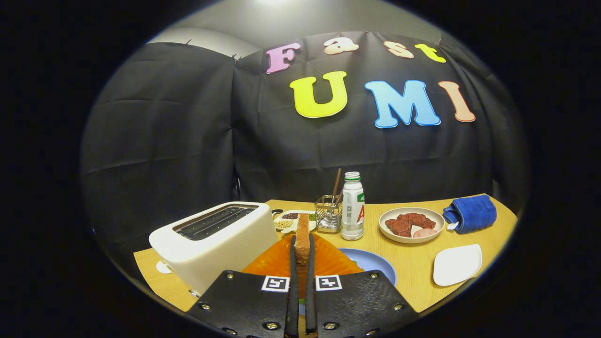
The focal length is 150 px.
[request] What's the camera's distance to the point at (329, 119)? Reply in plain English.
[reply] The depth is 0.662 metres.
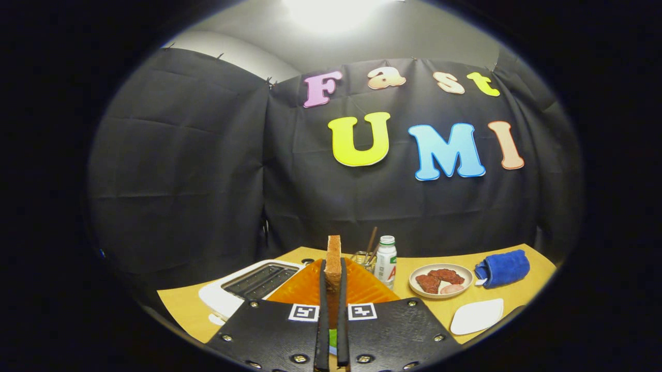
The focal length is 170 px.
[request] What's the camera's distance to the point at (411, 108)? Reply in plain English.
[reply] The depth is 0.652 metres.
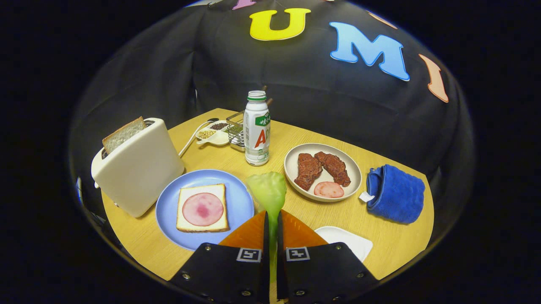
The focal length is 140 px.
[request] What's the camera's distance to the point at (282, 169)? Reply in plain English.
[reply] The depth is 0.348 metres.
